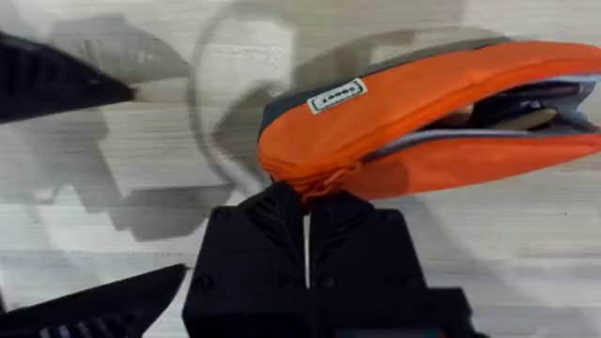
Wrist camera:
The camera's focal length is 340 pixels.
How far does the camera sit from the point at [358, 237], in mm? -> About 133mm
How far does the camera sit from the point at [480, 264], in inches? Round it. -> About 13in
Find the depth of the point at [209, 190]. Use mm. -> About 295mm
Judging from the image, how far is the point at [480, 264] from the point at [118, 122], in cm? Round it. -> About 34cm
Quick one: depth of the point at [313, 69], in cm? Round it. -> About 26cm
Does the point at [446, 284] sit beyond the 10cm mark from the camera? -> Yes
